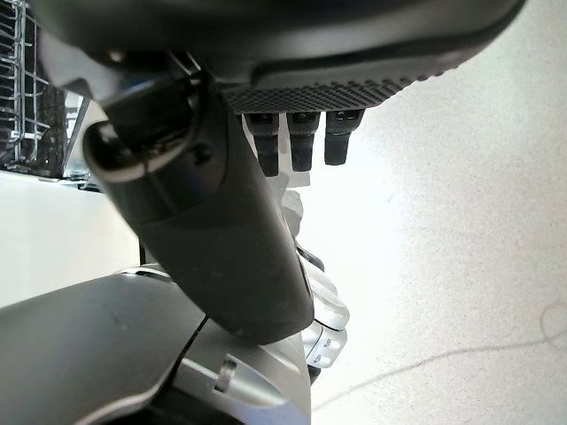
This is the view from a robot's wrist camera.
Is the spot at column 110, row 177 nearer than 0.08 m to the camera or not? Yes.
Which is farther out, the spot at column 286, row 269 or the spot at column 191, row 248? The spot at column 286, row 269.
Which is nearest the camera out of the spot at column 251, row 173 and the spot at column 520, row 203? The spot at column 251, row 173.
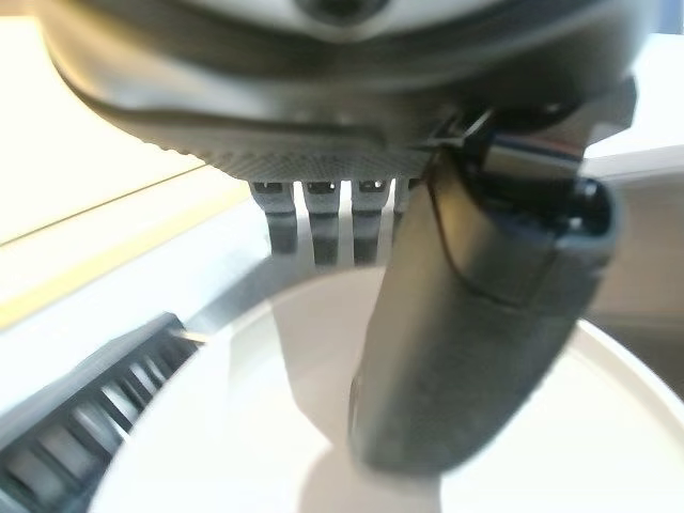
Is the spot at column 291, row 142 nearer than 0.08 m to the camera or not? Yes.
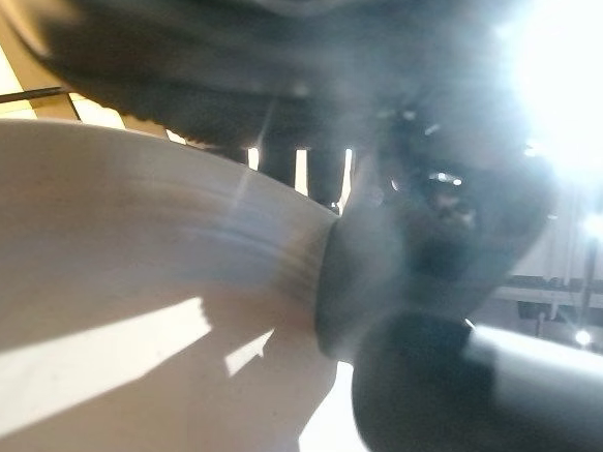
Is the spot at column 168, row 448 nearer than 0.03 m to the camera or not? No.
